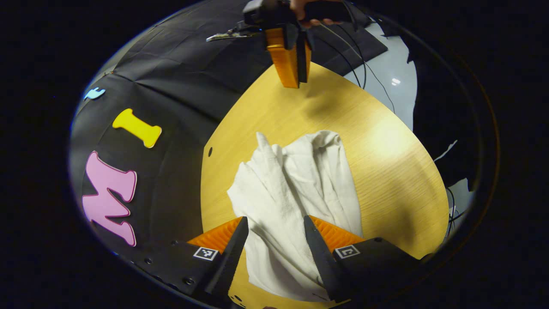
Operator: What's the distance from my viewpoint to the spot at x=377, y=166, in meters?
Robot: Somewhere near 0.138 meters.
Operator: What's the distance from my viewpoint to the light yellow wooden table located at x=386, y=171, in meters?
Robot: Somewhere near 0.126 meters.
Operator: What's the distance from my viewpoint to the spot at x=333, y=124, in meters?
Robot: Somewhere near 0.205 meters.
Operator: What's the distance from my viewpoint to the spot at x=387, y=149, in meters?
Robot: Somewhere near 0.132 meters.
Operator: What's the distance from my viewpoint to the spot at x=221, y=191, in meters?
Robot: Somewhere near 0.430 meters.
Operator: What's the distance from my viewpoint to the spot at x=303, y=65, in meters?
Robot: Somewhere near 0.168 meters.
